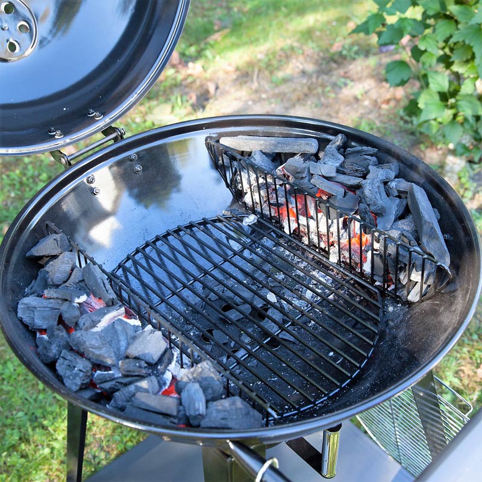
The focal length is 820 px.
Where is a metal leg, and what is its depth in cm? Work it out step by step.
Pixel: (430, 413)
Edge pixels: (423, 376), (436, 456)
Size in the image = √((436 - 423)² + (456 - 376)²) = 81 px
Physical size ≈ 11.5 cm
Depth = focal length · physical size / size in the image = 820 · 11.5 / 81 = 116.4 cm
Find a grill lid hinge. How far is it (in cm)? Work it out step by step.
Pixel: (108, 138)
Edge pixels: (56, 161), (124, 130)
Size in the image = √((124 - 56)² + (161 - 130)²) = 75 px
Physical size ≈ 10.9 cm
Depth = focal length · physical size / size in the image = 820 · 10.9 / 75 = 119.2 cm
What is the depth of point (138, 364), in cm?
99.0
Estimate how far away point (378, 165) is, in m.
1.192
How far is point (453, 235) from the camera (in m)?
1.081
